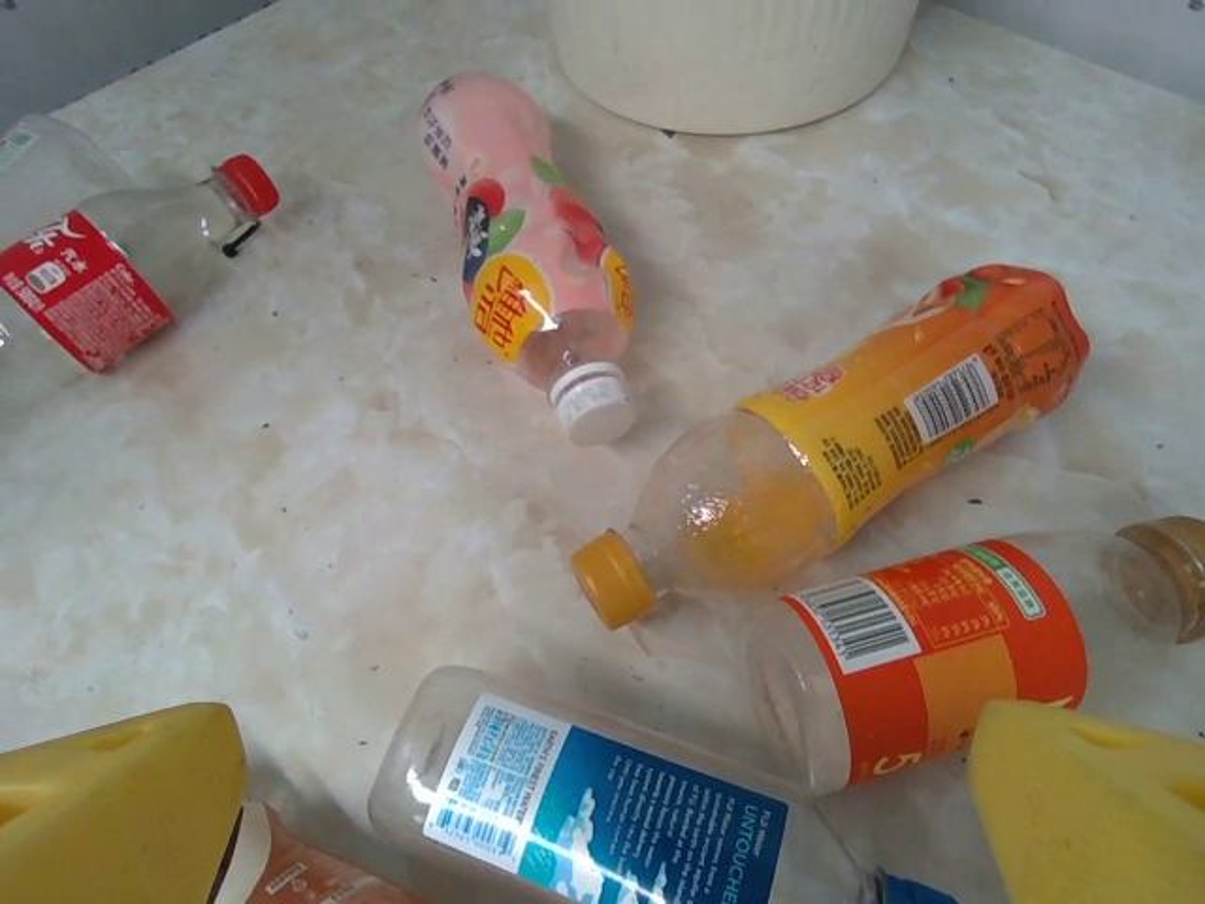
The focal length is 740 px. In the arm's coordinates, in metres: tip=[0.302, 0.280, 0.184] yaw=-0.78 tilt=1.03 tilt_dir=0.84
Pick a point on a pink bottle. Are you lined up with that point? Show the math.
Pink bottle: at (546, 277)
Going straight down, the gripper lands at: (644, 842)
Offset right in the picture ≈ -0.031 m
Offset up in the picture ≈ 0.196 m
Picture right, in the arm's axes = (cos(yaw), sin(yaw)) = (cos(-0.78), sin(-0.78)) = (0.711, -0.703)
Picture up, in the arm's axes = (-sin(yaw), cos(yaw)) = (0.703, 0.711)
Move = offset right × picture right + offset up × picture up = -0.031 × (0.711, -0.703) + 0.196 × (0.703, 0.711) = (0.116, 0.161) m
Target = tip + move = (0.302, 0.280) + (0.116, 0.161) = (0.418, 0.441) m
Length of the move = √(0.116² + 0.161²) = 0.198 m
Lined up (within 0.02 m)? 0.198 ≥ 0.02, so no
